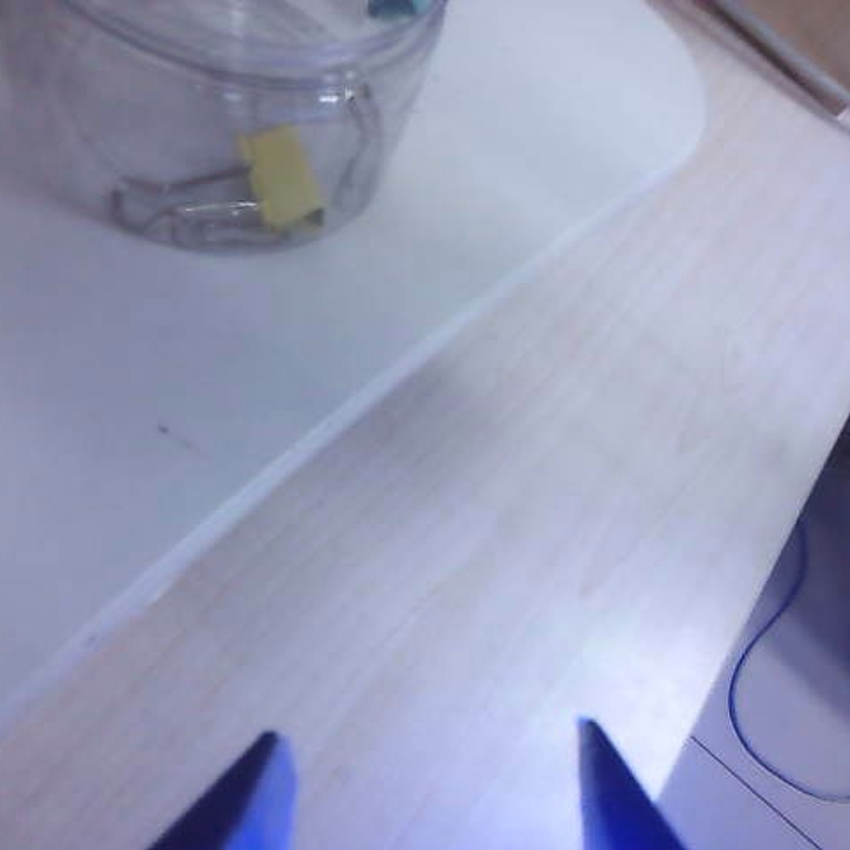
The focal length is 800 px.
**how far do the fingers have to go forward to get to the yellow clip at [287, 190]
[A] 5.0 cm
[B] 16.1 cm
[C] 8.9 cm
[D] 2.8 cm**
B

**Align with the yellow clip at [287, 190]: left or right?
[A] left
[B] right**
A

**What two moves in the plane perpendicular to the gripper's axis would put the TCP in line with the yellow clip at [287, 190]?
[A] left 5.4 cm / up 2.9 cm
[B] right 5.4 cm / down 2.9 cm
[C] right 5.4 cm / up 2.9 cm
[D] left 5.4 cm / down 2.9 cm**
A

